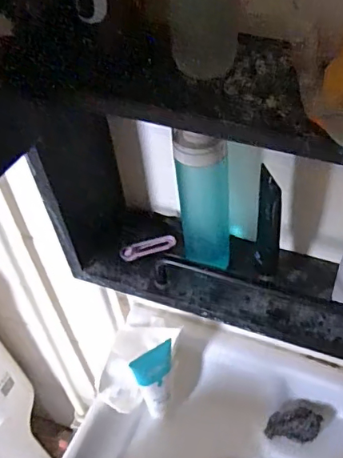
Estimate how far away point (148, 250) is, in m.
0.540
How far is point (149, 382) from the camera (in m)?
0.663
